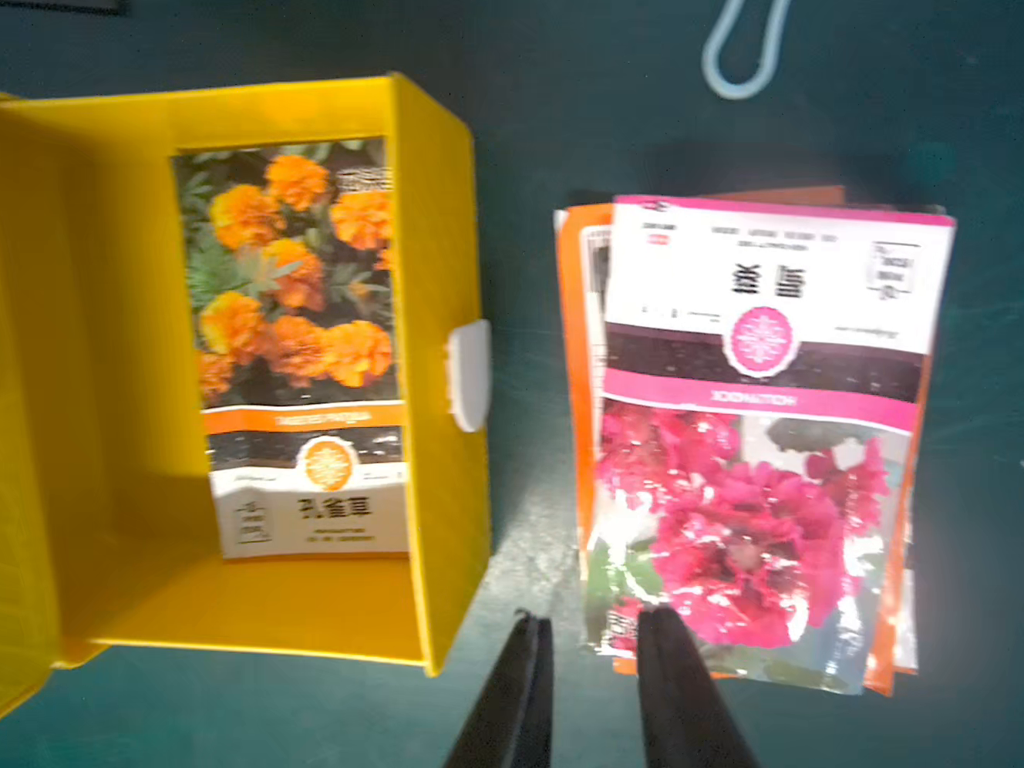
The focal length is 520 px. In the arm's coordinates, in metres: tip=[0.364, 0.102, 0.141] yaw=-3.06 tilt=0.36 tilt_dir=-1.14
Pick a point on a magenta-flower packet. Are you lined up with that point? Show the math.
Magenta-flower packet: pixel (769, 313)
Where the gripper would land: (634, 477)
Offset right in the picture ~ 0.044 m
Offset up in the picture ~ 0.058 m
Picture right, in the arm's axes = (cos(yaw), sin(yaw)) = (cos(-3.06), sin(-3.06)) = (-0.997, -0.082)
Picture up, in the arm's axes = (-sin(yaw), cos(yaw)) = (0.082, -0.997)
Move = offset right * picture right + offset up * picture up = 0.044 * (-0.997, -0.082) + 0.058 * (0.082, -0.997) = (-0.039, -0.061) m
Target = tip + move = (0.364, 0.102) + (-0.039, -0.061) = (0.325, 0.041) m
Length of the move = sqrt((-0.039)**2 + (-0.061)**2) = 0.072 m
Lined up (within 0.02 m)? 0.072 >= 0.02, so no
